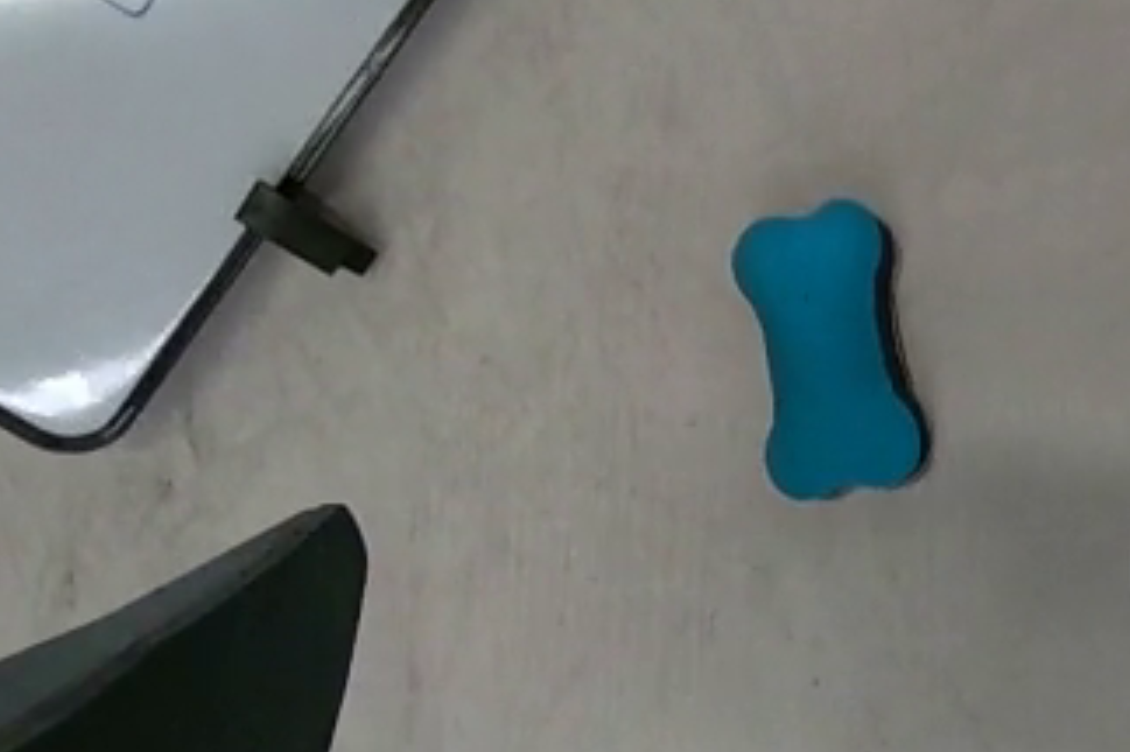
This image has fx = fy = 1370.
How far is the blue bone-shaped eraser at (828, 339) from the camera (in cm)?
34.2
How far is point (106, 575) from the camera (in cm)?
43.2
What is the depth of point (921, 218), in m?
0.356
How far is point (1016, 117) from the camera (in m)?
0.352
